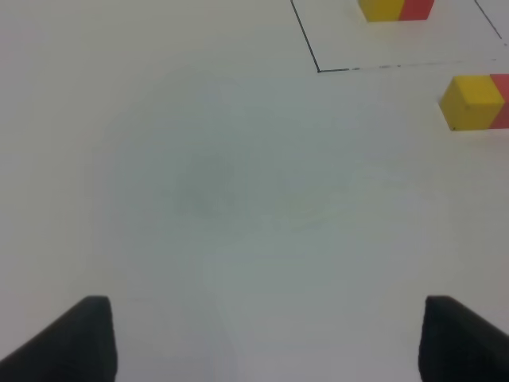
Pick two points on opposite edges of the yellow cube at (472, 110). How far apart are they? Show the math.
Actual size ≈ 5.2 cm
Endpoints: (471, 75), (473, 130)
Apparent size = √((473 − 471)² + (130 − 75)²) = 55 px
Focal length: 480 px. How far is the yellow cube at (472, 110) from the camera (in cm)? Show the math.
Distance from the camera = focal length × actual size ÷ apparent size = 480 × 5.2 ÷ 55 = 45.4 cm
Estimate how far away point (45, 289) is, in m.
0.345
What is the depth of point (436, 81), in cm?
51.2
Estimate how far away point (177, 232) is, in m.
0.380
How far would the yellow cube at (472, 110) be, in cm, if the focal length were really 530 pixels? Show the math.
Distance from the camera = focal length × actual size ÷ apparent size = 530 × 5.2 ÷ 55 = 50.1 cm
